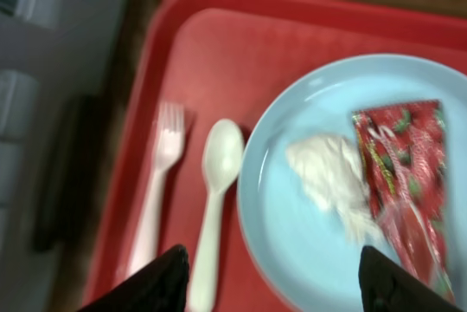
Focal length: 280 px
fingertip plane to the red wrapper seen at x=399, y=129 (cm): 11.3
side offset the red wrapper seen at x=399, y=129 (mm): right by 87
